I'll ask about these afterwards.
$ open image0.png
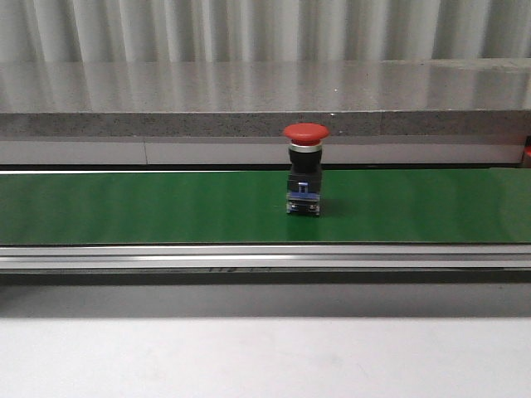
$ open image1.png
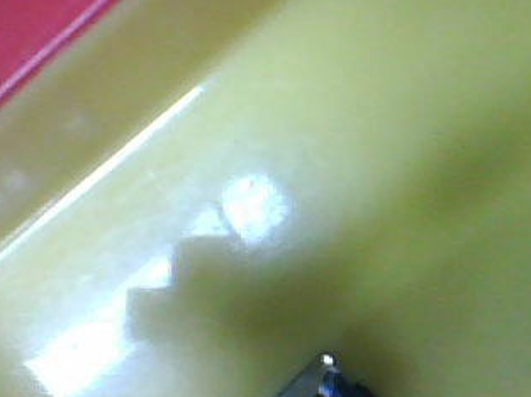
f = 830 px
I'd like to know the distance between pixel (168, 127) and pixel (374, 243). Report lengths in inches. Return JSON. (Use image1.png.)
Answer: {"value_in": 1.8}
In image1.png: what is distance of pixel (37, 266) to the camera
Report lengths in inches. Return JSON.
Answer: {"value_in": 6.8}
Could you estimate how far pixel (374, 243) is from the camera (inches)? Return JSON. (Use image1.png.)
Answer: {"value_in": 6.5}
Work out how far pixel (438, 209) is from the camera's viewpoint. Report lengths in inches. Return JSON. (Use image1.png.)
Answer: {"value_in": 6.4}
